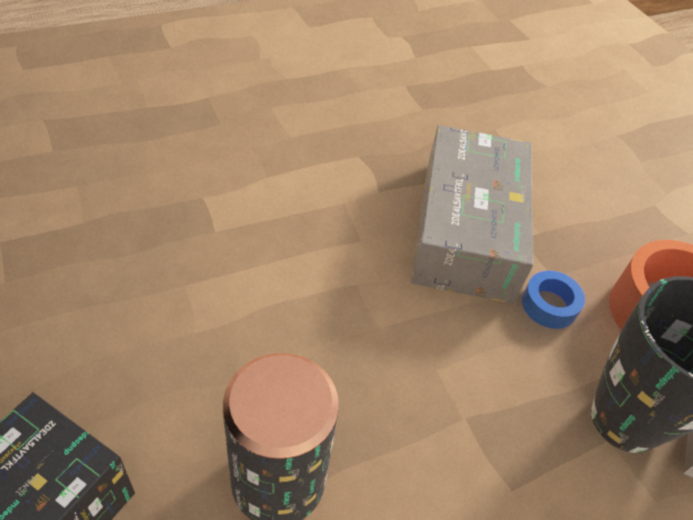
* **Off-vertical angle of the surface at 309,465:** 0°
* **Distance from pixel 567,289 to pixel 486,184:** 11.9 centimetres
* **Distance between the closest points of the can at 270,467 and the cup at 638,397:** 20.1 centimetres
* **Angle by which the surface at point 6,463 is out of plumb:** 90°
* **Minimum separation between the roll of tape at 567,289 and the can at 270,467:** 22.9 centimetres
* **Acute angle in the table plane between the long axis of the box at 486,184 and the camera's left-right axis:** 80°
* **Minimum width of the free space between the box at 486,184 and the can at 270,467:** 18.0 centimetres
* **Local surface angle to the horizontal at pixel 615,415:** 80°
